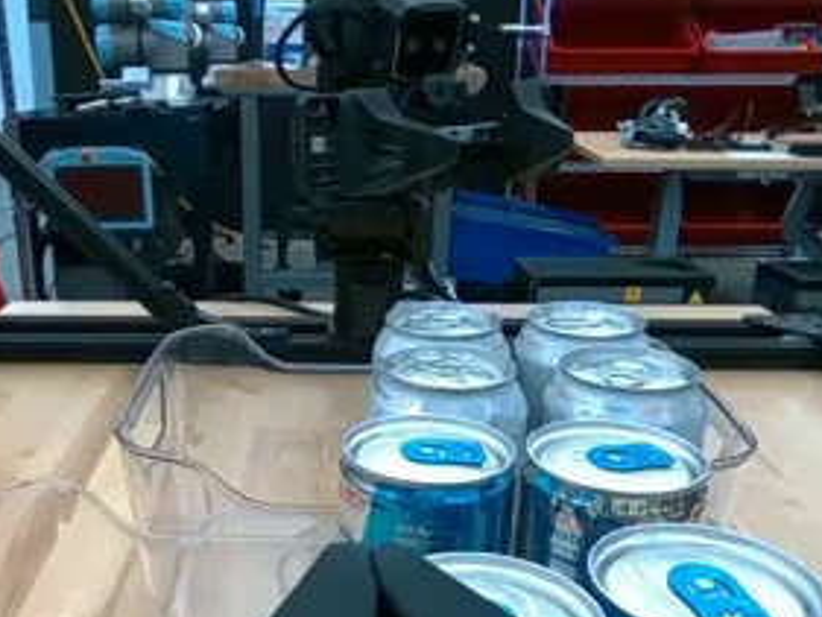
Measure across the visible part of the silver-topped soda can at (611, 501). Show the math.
Actual size ≈ 4.9 cm
Opposite edges: (521, 497), (702, 506)
Apparent size = √((702 − 521)² + (506 − 497)²) = 181 px
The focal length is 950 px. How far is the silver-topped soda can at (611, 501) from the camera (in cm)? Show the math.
Distance = focal length × actual size / apparent size = 950 × 4.9 / 181 = 25.7 cm
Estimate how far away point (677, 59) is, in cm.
346.2
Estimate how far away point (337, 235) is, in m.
0.721
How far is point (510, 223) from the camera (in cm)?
292.2
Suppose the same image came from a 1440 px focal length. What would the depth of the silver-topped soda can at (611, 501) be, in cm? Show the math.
Distance = focal length × actual size / apparent size = 1440 × 4.9 / 181 = 39.0 cm
